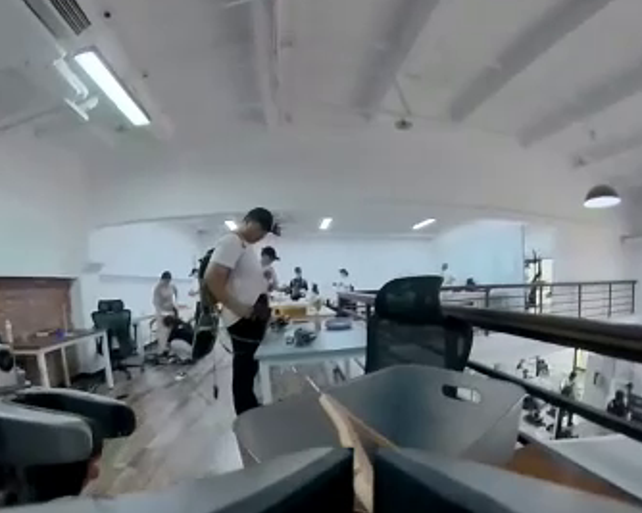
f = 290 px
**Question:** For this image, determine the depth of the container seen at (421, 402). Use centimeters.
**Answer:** 47.0 centimeters.

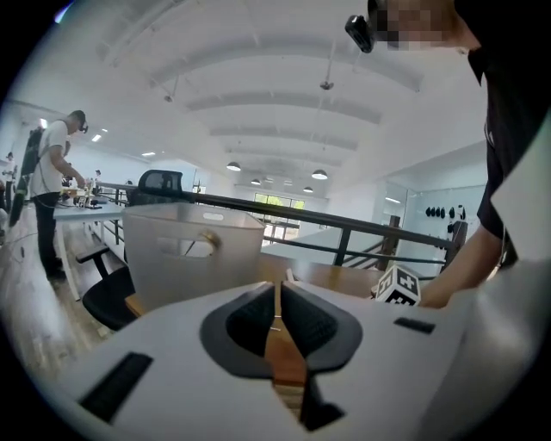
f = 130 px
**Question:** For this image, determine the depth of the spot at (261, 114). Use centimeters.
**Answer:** 319.5 centimeters.

